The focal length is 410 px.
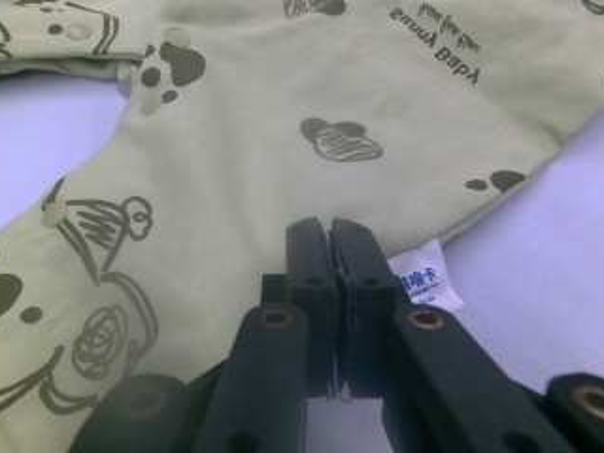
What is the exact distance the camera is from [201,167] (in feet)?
0.431

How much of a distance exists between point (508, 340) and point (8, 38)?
222 mm

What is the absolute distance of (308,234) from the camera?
94 millimetres

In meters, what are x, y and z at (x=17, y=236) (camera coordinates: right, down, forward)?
(-0.082, 0.003, 0.115)

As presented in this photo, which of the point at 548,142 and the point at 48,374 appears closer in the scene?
the point at 48,374

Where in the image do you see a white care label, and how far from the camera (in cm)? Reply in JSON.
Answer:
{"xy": [429, 284], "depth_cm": 10.7}

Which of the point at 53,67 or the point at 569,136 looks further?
the point at 53,67

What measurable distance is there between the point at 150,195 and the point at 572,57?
0.550 ft

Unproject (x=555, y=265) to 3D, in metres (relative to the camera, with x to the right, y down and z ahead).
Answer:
(0.083, 0.013, 0.136)

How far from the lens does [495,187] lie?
127 millimetres

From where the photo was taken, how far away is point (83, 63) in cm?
17.6

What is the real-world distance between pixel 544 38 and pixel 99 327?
0.629ft

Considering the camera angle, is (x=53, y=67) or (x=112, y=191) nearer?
(x=112, y=191)

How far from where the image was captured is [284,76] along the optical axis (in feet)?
0.538

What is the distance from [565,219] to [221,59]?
142mm

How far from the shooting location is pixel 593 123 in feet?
0.514

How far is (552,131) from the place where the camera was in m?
0.149

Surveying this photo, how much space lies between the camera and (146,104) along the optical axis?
155 mm
